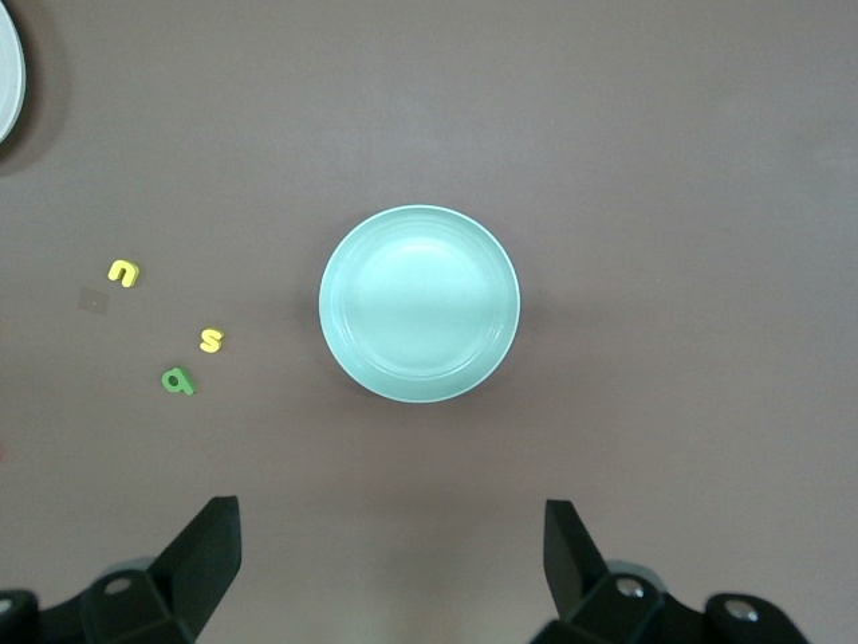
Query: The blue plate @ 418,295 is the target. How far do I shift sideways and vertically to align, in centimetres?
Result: Right by 0.1 cm, up by 4.5 cm
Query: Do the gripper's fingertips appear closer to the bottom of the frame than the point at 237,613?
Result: No
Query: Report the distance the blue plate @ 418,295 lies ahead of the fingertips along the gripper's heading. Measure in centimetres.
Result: About 37.8 cm
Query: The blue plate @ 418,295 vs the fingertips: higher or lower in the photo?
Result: Higher
